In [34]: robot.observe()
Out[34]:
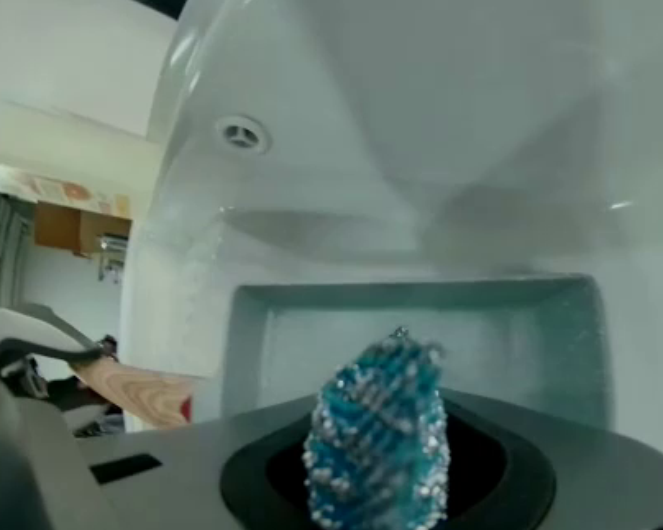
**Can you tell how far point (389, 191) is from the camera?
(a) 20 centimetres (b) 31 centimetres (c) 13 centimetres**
c

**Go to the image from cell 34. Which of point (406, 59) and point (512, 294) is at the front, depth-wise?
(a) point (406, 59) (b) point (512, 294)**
a

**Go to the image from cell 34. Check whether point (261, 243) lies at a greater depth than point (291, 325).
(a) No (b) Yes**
b

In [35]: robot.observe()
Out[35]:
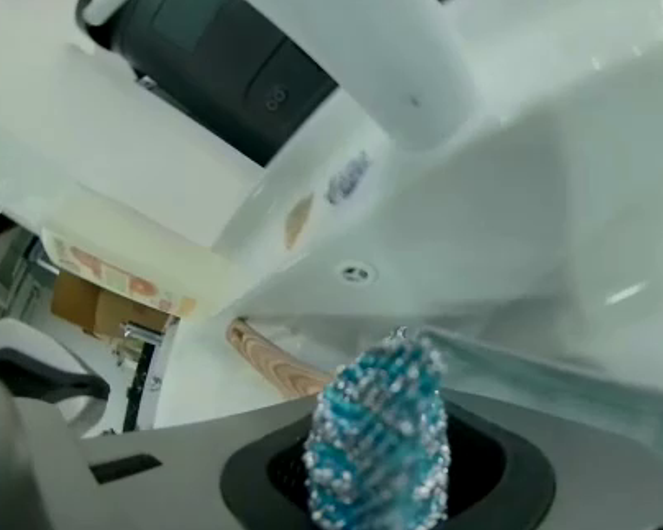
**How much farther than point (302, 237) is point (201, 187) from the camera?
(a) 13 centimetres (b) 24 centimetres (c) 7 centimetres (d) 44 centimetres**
b

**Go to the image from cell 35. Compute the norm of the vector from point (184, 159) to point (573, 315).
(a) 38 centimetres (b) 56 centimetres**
b

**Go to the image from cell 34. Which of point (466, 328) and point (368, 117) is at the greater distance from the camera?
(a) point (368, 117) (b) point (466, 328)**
b

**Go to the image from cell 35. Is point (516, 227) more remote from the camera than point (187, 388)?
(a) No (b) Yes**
a

